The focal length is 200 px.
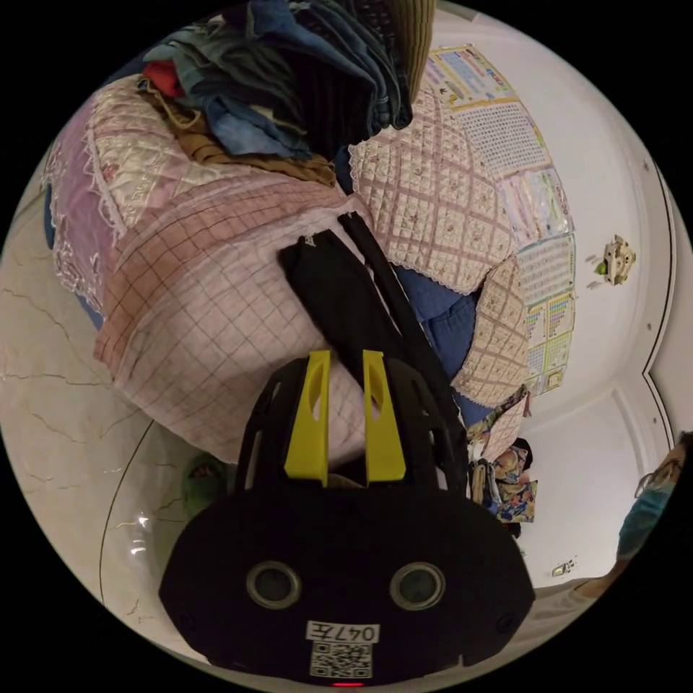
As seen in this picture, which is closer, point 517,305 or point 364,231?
point 364,231

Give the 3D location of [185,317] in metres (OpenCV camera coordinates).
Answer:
(-0.129, -0.027, 0.128)

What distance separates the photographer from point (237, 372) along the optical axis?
15.6cm

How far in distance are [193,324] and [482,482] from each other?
5.763 ft

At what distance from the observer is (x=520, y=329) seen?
3.279 feet

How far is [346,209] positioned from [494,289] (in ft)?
2.869

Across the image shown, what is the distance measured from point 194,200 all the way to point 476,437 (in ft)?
6.857

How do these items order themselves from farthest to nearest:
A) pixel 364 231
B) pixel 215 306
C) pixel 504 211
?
pixel 504 211 → pixel 364 231 → pixel 215 306

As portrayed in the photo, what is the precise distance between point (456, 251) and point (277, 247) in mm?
815

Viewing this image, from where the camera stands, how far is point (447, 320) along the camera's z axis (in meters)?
0.973

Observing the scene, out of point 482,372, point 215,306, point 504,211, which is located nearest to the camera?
point 215,306

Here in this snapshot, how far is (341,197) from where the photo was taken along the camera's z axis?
517 mm

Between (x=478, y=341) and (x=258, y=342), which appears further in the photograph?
(x=478, y=341)

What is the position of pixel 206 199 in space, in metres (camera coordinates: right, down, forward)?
(-0.148, -0.158, 0.142)

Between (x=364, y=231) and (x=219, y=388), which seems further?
(x=364, y=231)

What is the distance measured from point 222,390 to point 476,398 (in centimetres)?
144.8

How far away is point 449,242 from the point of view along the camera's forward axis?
70.2 cm

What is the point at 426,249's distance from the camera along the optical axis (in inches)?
27.72

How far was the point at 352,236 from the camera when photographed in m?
0.430

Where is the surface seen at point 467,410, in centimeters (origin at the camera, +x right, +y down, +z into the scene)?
(88.2, 42.9, 131.4)

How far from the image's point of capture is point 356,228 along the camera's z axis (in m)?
0.467

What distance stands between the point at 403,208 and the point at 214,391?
78.7cm

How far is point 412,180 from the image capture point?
0.558 meters
